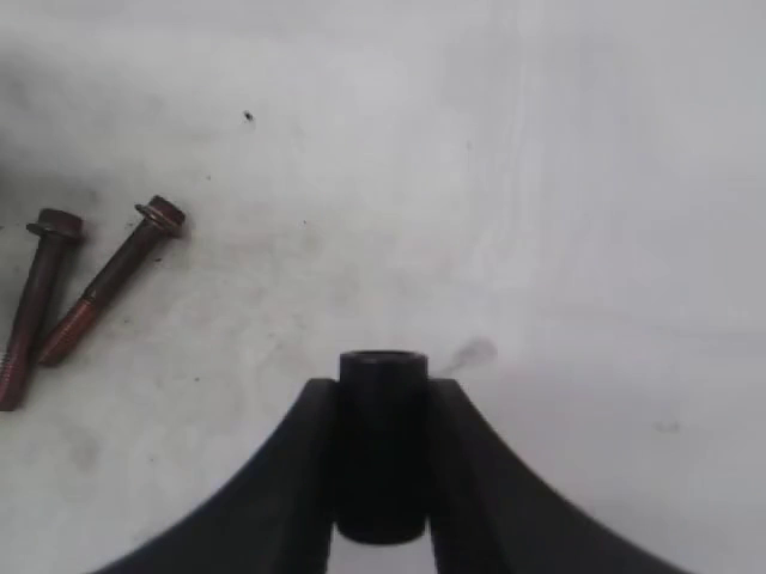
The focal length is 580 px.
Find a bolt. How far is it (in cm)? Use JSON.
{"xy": [163, 218], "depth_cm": 22.7}
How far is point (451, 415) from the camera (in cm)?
9.9
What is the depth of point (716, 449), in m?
0.25
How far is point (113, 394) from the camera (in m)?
0.22
